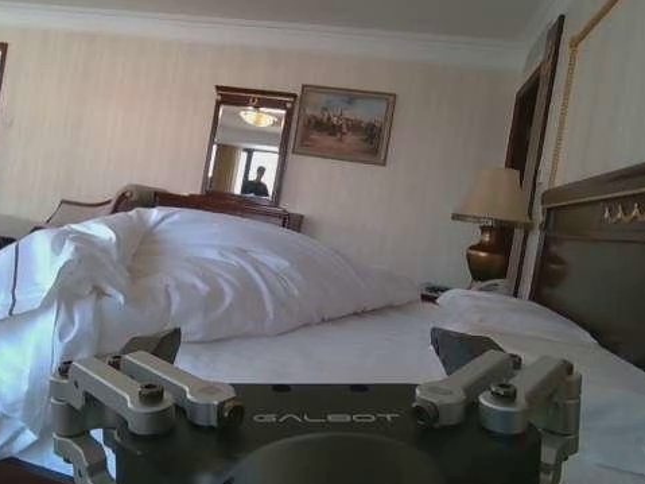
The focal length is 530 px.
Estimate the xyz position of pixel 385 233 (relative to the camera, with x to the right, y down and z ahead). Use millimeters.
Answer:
(519, -70, 4440)

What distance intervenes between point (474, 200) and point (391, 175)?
1.474m

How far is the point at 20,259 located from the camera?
968mm

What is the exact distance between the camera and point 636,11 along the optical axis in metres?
1.960

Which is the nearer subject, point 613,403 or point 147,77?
point 613,403

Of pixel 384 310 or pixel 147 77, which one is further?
pixel 147 77

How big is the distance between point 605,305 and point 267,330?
109.4 cm

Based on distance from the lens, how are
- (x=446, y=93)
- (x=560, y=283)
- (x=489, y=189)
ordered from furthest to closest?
1. (x=446, y=93)
2. (x=489, y=189)
3. (x=560, y=283)

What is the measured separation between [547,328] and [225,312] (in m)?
1.026

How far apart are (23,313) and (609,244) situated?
1.688 meters

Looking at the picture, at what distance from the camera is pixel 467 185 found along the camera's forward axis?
4.307 metres

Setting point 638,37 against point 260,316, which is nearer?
point 260,316

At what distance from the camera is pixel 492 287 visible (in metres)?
2.757

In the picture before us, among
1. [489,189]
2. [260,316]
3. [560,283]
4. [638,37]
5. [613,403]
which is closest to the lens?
[613,403]

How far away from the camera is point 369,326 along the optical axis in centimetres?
171.0

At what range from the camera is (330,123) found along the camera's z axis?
4472 mm

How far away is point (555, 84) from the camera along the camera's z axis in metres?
3.065

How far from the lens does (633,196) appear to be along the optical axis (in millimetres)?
1597

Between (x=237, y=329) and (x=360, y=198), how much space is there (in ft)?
10.799

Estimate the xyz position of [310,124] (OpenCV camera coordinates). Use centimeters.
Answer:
(-10.7, -100.8, 449.9)

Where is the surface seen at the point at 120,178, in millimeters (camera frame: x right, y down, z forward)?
(-1889, -591, 4784)

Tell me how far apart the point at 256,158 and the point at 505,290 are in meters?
2.532

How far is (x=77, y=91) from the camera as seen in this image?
4.839 m
